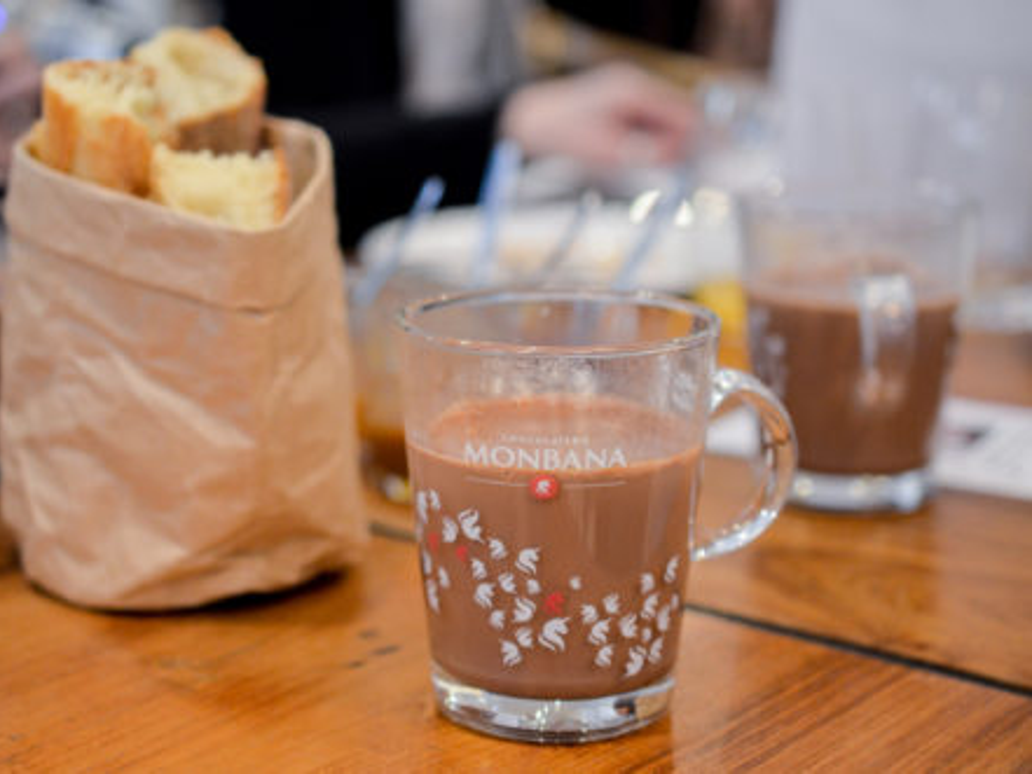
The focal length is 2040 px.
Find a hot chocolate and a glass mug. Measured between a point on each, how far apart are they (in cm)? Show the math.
Hot chocolate: pixel (555, 541), depth ~ 49.9 cm
Glass mug: pixel (565, 501), depth ~ 49.7 cm
Offset across the image ~ 1.0 cm
Depth offset = 49.9 - 49.7 = 0.2 cm
Total distance = sqrt(offset across the image**2 + depth offset**2) = sqrt(1.0**2 + 0.2**2) = 1.0 cm
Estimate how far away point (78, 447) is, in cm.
58.7
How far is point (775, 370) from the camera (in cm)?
70.8
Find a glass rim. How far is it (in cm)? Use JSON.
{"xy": [558, 349], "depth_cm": 49.3}
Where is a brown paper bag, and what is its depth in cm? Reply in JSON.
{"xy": [176, 391], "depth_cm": 56.8}
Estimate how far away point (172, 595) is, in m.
0.584
